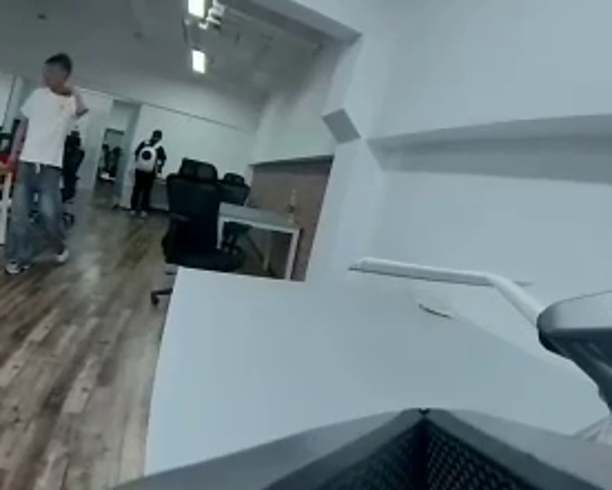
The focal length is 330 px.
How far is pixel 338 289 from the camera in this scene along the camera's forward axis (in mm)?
1327

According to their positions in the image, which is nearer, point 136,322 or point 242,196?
point 136,322

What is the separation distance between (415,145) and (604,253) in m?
1.21

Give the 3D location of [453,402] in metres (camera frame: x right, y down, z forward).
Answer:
(0.269, 0.313, 0.568)

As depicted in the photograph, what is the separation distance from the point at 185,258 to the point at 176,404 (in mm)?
2280

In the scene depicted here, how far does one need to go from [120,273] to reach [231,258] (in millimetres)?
1288

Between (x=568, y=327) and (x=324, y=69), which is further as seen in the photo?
(x=324, y=69)

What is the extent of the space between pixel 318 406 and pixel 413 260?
1.17 metres

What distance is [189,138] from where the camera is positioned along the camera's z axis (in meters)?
5.69

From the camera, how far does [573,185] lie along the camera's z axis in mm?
814

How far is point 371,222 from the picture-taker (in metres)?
2.04

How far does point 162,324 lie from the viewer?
8.053 feet

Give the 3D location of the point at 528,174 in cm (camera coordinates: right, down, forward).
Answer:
(76.9, -26.8, 99.1)

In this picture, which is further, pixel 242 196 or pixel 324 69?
pixel 242 196

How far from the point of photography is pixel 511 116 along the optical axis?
92.4cm

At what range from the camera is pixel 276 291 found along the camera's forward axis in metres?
1.14

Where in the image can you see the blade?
[429, 278]

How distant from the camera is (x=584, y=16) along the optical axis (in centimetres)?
68.1
